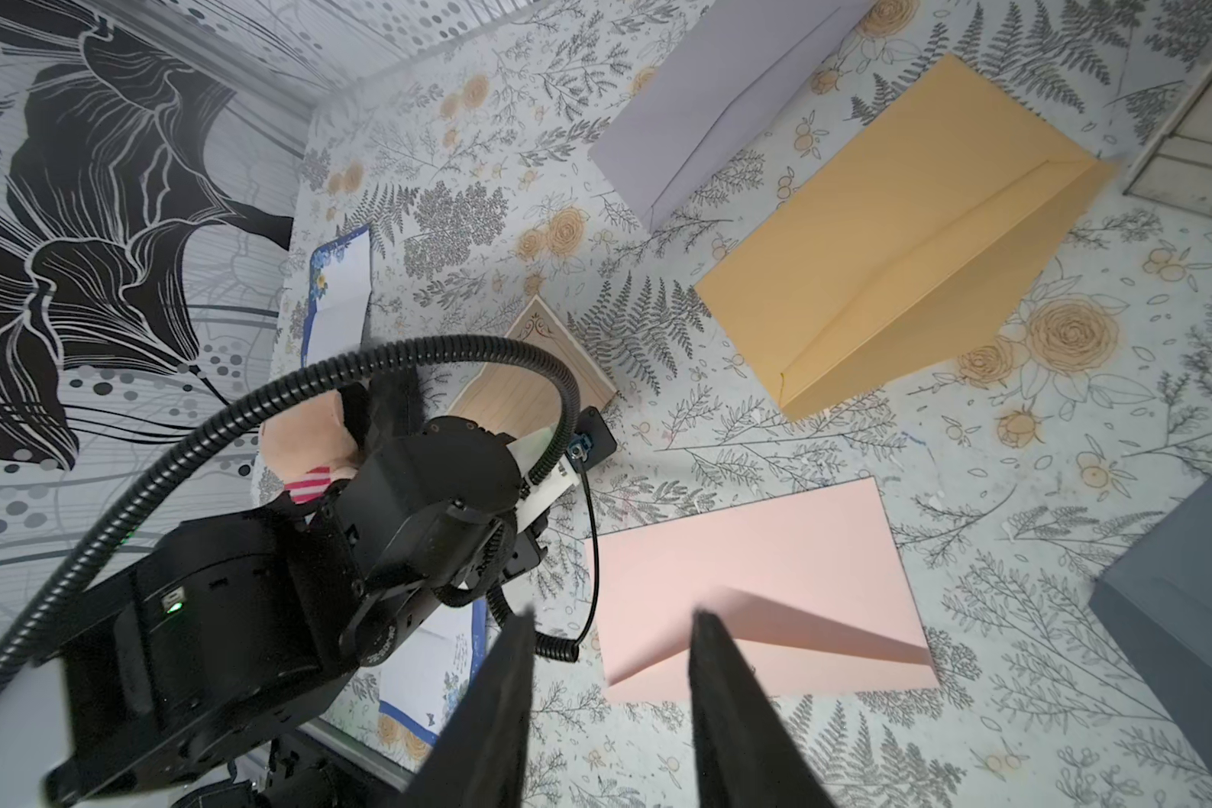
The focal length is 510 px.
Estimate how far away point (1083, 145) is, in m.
0.295
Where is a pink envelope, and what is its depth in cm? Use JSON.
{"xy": [793, 564], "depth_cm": 33.5}
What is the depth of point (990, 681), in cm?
27.8
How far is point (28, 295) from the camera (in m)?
0.548
